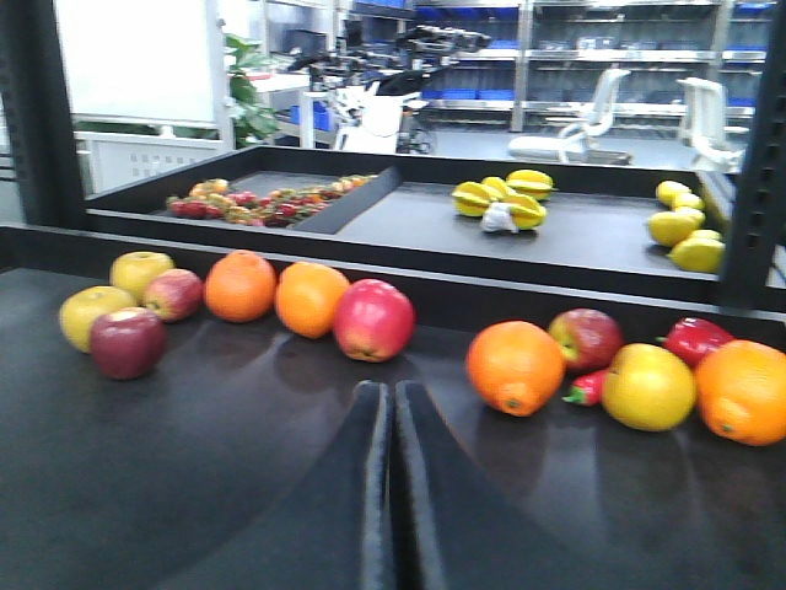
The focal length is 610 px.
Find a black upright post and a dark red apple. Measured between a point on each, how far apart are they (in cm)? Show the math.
Black upright post: pixel (757, 184), depth ≈ 66.4 cm
Dark red apple: pixel (128, 342), depth ≈ 64.5 cm
Offset in the image plane ≈ 69.4 cm
Depth offset = 66.4 - 64.5 = 1.9 cm
Distance = sqrt(offset in the image plane^2 + depth offset^2) = sqrt(69.4^2 + 1.9^2) = 69.4 cm
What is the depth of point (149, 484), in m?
0.513
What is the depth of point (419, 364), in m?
0.709
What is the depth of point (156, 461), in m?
0.542
